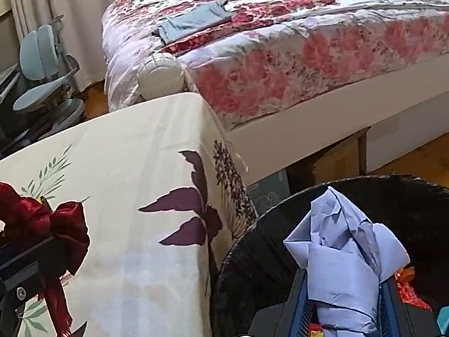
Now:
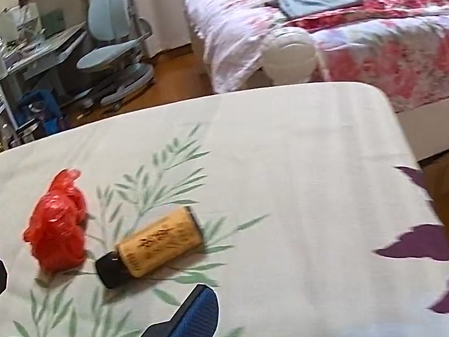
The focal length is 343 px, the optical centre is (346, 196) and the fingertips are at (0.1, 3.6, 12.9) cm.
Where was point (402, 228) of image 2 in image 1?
[164, 192]
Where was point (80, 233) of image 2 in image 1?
out of view
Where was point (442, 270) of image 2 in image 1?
[180, 217]
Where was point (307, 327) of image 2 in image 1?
[89, 259]
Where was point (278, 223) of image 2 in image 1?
[94, 200]
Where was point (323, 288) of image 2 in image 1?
[104, 235]
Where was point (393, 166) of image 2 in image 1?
[178, 151]
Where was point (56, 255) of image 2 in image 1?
out of view
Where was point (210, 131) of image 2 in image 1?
[75, 149]
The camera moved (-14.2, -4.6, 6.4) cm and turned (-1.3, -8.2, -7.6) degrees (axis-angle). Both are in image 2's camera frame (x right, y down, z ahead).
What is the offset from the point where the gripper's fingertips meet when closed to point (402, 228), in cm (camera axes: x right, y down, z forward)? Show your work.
Same point in image 1: (164, 192)
Lens distortion: too large to triangulate
Estimated depth ~ 20.3 cm
Right of the camera = (x - centre x) * depth / focal length = (402 - 346) * 20.3 / 343 = 3.3 cm
Down from the camera = (y - centre y) * depth / focal length = (228 - 196) * 20.3 / 343 = 1.9 cm
From the fingertips = (right, down, depth) - fingertips = (3.3, 1.9, 20.3) - (0.1, 3.6, 12.9) = (3.2, -1.7, 7.4) cm
If I closed now, would that point be between the fingertips? no
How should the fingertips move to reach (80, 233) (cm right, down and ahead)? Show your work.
Same point in image 1: out of view, so can't triangulate
Estimated depth ~ 17.7 cm
Right of the camera ~ -17.8 cm
Down from the camera ~ 2.4 cm
From the fingertips = (right, down, depth) - fingertips = (-17.8, 2.4, 17.7) - (0.1, 3.6, 12.9) = (-17.9, -1.2, 4.8) cm
If I closed now, would that point be between the fingertips? no
